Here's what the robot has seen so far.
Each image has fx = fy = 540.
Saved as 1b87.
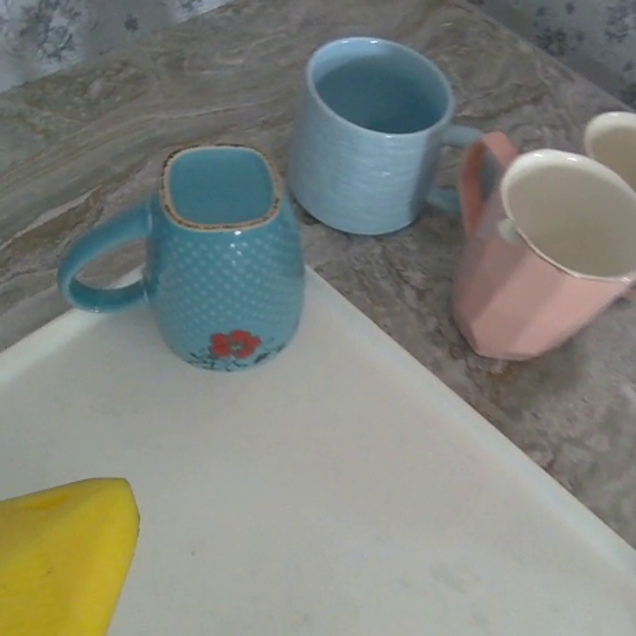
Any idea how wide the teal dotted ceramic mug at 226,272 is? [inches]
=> Somewhere near 4 in.
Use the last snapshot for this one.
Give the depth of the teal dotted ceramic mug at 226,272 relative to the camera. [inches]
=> 9 in, roughly.
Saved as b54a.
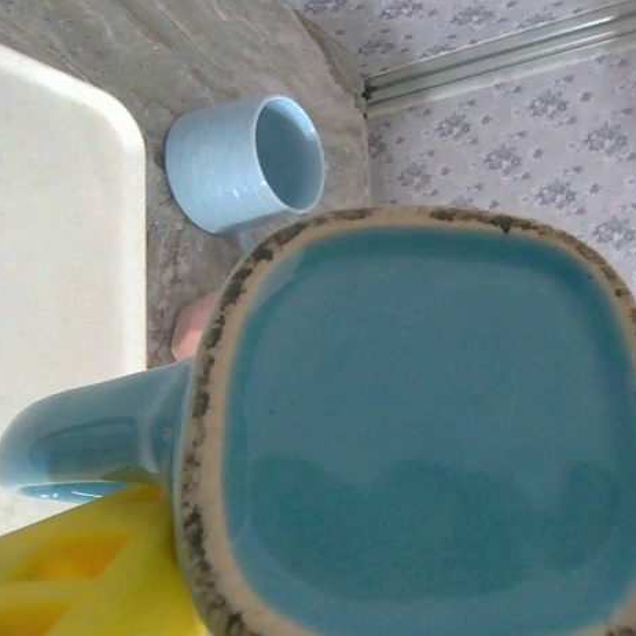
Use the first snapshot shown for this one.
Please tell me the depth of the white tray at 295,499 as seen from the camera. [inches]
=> About 11 in.
